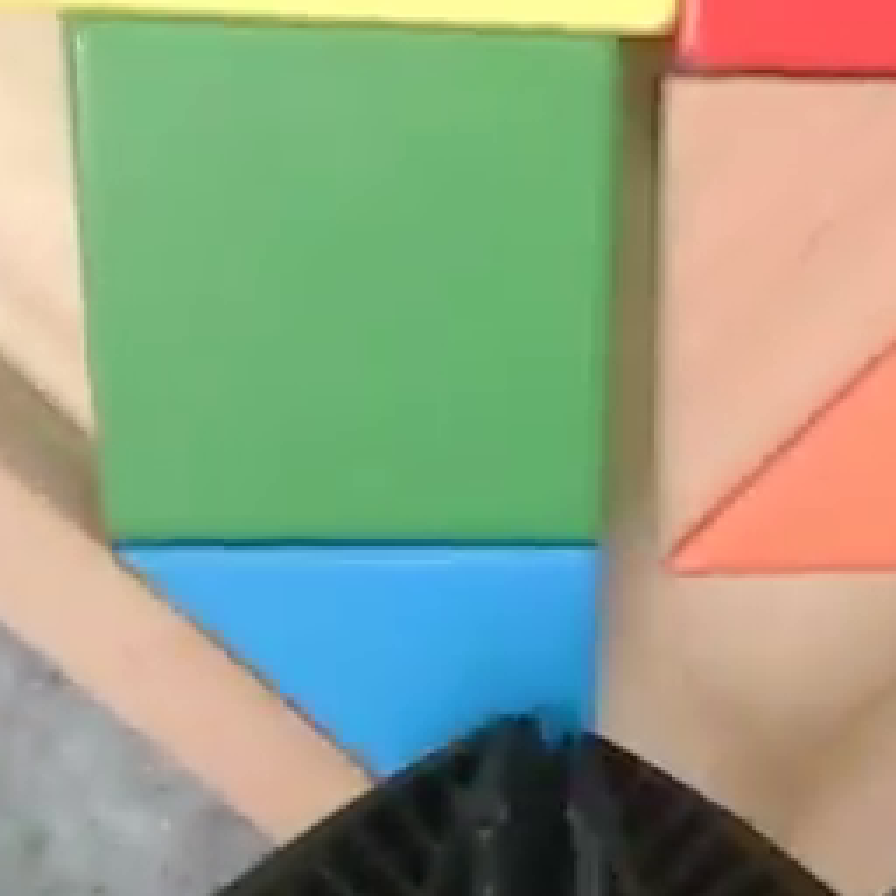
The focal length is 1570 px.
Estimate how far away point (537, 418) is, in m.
0.113
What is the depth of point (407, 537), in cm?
11.6
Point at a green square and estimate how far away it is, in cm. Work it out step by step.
Pixel: (348, 229)
Opposite edges: (85, 280), (610, 280)
Size in pixels = 610 − 85 = 525 px
Real size ≈ 3.6 cm
Depth = focal length × real size ÷ size in pixels = 1570 × 3.6 ÷ 525 = 10.8 cm
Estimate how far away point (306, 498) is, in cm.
11.4
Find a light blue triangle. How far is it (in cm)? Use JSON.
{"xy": [400, 645], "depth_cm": 12.0}
